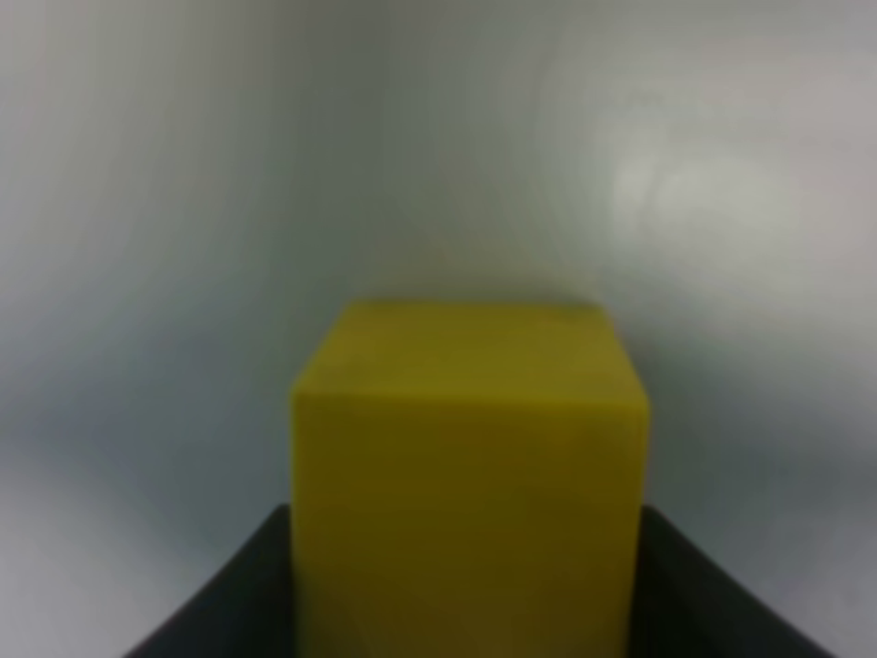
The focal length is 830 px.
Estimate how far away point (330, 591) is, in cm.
10.3
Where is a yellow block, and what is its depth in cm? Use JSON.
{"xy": [470, 444], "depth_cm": 9.8}
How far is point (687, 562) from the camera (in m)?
0.101
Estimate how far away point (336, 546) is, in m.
0.101
